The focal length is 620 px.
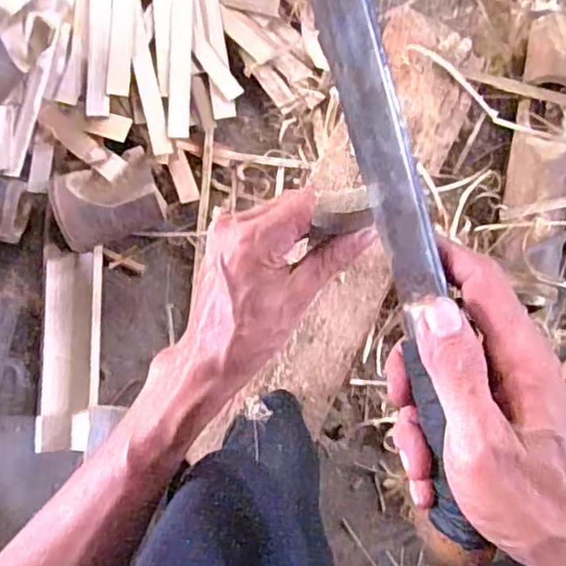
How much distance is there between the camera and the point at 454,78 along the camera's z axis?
0.64m

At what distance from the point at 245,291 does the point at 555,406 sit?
0.556 ft

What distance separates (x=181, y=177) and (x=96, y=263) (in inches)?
4.98

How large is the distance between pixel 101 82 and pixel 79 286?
0.21m

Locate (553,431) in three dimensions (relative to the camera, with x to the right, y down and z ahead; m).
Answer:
(0.103, 0.056, 0.222)

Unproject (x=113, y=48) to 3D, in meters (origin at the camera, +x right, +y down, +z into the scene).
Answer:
(-0.171, -0.241, 0.677)

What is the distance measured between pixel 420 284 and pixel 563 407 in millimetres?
76

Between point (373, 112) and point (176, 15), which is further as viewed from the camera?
point (176, 15)

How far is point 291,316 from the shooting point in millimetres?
354

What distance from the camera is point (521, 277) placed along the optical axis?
1.947 feet

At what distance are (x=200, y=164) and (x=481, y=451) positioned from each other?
1.735ft

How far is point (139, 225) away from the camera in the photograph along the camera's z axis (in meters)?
0.65

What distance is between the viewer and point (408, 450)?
26.4cm

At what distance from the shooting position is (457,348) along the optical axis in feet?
0.77

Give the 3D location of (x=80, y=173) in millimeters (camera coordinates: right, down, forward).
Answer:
(-204, -111, 670)

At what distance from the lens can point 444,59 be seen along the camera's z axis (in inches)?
25.43

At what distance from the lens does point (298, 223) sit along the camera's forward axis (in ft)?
1.10

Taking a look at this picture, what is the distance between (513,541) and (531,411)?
0.05 metres

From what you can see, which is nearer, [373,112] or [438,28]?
[373,112]

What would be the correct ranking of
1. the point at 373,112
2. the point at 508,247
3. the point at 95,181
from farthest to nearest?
the point at 95,181
the point at 508,247
the point at 373,112

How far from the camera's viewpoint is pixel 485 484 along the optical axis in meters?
0.22

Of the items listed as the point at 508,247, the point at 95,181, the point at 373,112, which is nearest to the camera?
the point at 373,112
